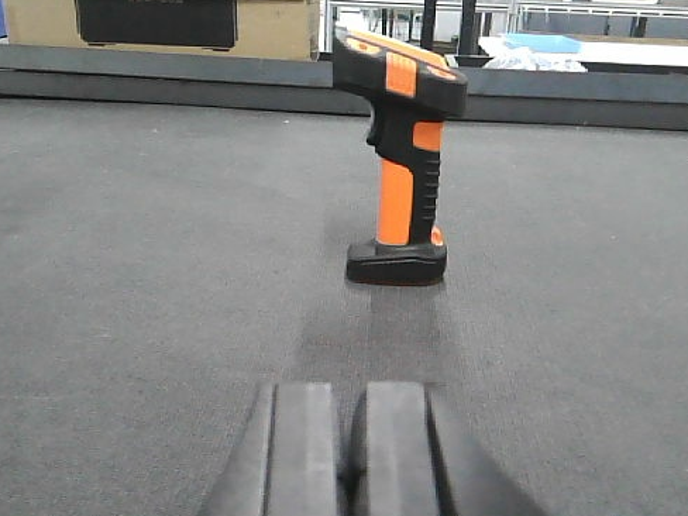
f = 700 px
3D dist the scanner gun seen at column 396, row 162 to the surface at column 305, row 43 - 26.1 inches.
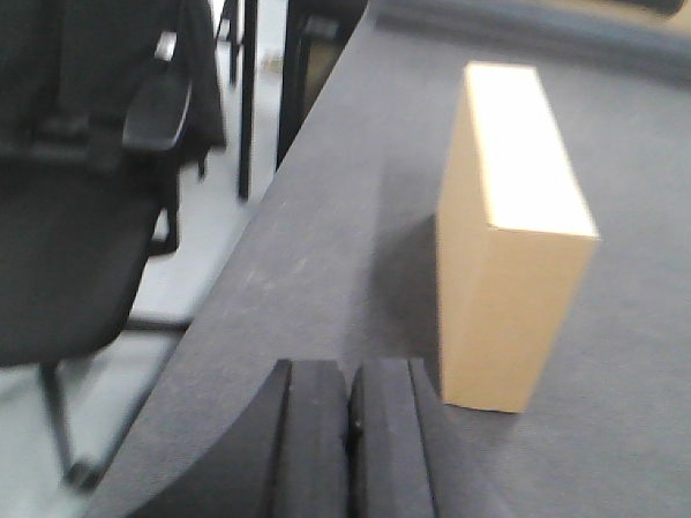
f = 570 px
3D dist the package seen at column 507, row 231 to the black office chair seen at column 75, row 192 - 38.1 inches.
